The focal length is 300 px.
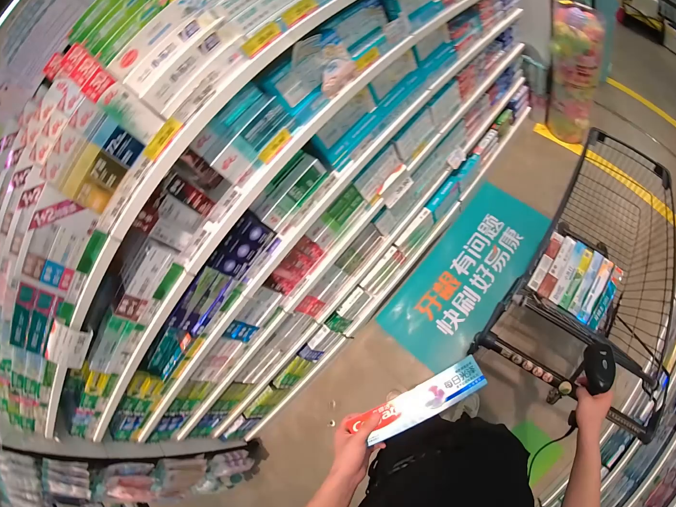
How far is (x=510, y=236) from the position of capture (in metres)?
1.398

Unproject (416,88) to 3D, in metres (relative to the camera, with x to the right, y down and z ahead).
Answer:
(0.254, -0.549, 0.842)

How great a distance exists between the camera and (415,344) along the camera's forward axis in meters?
1.444

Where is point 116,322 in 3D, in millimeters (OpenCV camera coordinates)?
(-582, 175, 596)

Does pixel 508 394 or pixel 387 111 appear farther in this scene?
pixel 508 394

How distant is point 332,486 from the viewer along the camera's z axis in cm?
34.1

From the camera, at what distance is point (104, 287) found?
681 mm

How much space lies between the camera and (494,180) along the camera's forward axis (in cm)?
149.6

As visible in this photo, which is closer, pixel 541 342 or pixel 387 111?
pixel 387 111

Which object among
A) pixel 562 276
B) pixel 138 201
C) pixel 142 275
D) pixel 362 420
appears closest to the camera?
pixel 362 420

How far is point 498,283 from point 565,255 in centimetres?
59.7

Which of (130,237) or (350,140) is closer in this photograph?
(130,237)

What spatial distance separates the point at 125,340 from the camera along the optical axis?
630mm

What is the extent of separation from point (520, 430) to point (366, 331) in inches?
38.01

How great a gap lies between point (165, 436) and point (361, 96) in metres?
1.559

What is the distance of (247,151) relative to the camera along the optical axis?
61.8 centimetres

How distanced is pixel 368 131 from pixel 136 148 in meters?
0.642

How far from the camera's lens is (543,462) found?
0.685 meters

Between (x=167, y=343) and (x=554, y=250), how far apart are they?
4.370ft

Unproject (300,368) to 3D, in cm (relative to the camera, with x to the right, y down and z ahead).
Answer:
(-18.6, 56.4, 137.4)

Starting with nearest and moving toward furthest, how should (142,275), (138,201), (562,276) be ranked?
(138,201), (142,275), (562,276)

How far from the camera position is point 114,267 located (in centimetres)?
67.5

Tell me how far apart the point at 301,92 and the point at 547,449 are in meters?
1.360
